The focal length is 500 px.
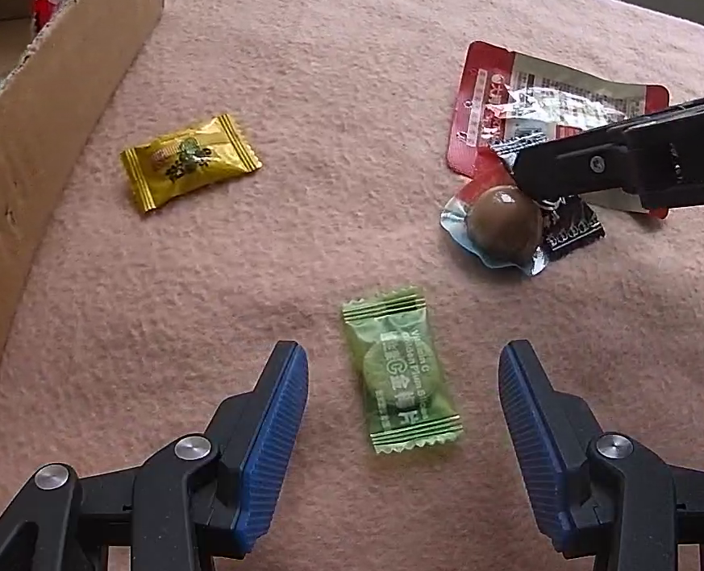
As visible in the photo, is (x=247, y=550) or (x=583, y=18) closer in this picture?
(x=247, y=550)

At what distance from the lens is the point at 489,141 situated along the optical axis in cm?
18.6

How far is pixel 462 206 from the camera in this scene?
0.17 m

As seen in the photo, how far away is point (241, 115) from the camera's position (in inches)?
7.37

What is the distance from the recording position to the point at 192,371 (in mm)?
134

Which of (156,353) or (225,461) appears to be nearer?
(225,461)

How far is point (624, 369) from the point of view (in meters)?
0.14

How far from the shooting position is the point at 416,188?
0.17 m

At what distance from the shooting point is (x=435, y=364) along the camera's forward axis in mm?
136

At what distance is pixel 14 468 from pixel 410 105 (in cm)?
19.9

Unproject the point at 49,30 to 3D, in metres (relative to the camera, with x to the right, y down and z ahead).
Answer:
(-0.097, -0.074, 0.118)

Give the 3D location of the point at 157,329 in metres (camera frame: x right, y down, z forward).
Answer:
(-0.057, 0.014, 0.139)

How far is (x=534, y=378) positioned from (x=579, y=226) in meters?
0.09

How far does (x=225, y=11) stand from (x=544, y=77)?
0.552 feet

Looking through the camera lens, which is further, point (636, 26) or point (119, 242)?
point (636, 26)

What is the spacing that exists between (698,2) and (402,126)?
2.764ft

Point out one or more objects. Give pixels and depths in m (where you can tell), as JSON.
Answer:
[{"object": "yellow candy", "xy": [189, 160], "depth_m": 0.163}, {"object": "green candy", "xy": [406, 373], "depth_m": 0.134}, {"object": "pink cloth-covered table", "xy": [332, 51], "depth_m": 0.212}, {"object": "cardboard box", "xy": [35, 141], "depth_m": 0.131}, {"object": "clear cup", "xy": [501, 217]}]

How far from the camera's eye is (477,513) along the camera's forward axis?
119mm
